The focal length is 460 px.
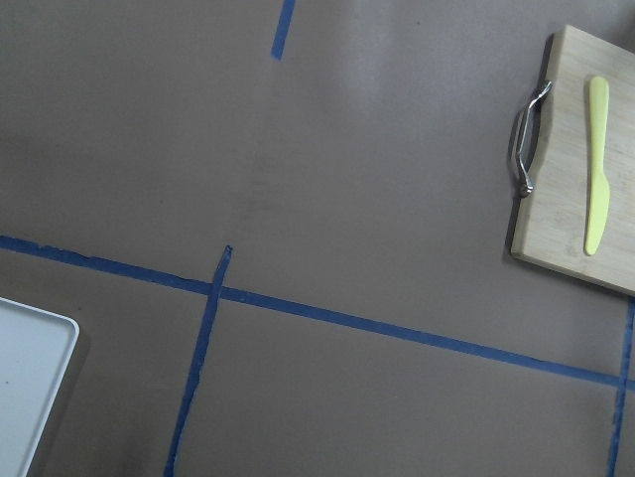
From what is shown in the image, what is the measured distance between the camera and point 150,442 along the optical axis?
0.350m

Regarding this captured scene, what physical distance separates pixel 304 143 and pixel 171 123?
0.362ft

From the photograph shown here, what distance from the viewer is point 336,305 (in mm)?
392

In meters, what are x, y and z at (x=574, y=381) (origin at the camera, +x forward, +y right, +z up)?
(0.436, 0.244, -0.132)

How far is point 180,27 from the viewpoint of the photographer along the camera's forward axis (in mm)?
383

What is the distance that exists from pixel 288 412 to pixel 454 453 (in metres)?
0.154

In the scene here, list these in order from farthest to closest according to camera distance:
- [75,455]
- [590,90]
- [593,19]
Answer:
[593,19], [590,90], [75,455]

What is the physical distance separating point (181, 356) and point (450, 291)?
23.7cm

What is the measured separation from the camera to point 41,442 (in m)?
0.334

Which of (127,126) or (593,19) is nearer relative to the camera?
(127,126)

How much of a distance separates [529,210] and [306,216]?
0.209 meters

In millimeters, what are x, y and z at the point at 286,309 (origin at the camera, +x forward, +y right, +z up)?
(382, -26, -57)

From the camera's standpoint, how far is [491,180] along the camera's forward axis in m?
0.435

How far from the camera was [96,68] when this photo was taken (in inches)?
14.40

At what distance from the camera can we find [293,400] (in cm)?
37.7

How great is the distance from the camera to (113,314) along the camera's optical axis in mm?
353

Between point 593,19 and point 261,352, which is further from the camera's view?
point 593,19

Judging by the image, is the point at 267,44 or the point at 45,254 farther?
the point at 267,44

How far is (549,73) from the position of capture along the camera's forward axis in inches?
17.87

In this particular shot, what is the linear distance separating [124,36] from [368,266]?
0.906 feet

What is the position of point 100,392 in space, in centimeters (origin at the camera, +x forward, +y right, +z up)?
(34.6, -16.3, -11.3)

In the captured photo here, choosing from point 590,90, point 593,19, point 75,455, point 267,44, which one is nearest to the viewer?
point 75,455

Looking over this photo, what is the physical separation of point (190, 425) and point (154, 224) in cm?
16.0
